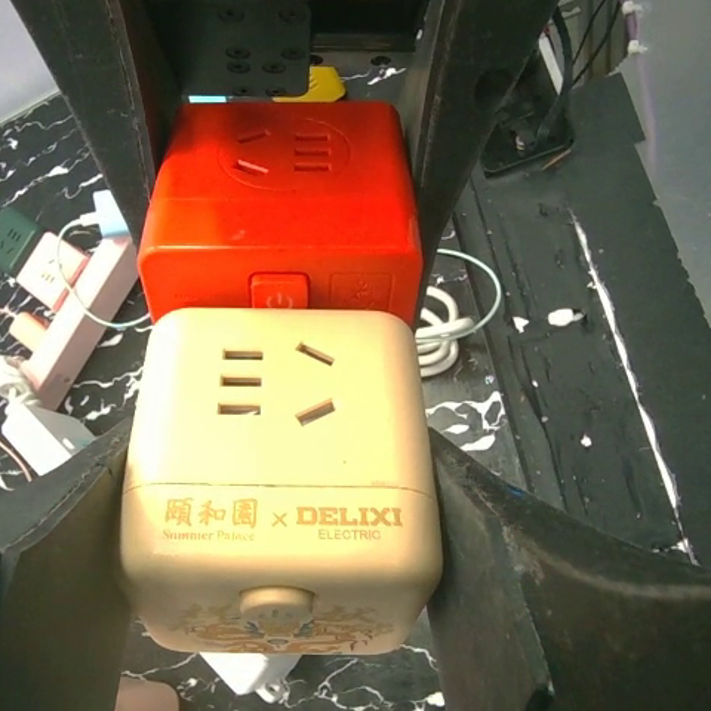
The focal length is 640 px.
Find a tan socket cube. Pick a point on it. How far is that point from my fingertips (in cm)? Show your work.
Where the fingertips would meet: at (278, 438), depth ≈ 14.9 cm
Tan socket cube: at (280, 517), depth ≈ 10.4 cm
Forward = object depth - fingertip depth = 10.4 - 14.9 = -4.5 cm
Right of the fingertips ≈ 0.1 cm
Down from the fingertips ≈ 0.8 cm
Straight-line distance = √(forward² + right² + down²) = √((-4.5)² + 0.1² + 0.8²) = 4.6 cm
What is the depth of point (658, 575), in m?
0.07
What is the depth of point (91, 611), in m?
0.10
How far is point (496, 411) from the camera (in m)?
0.46
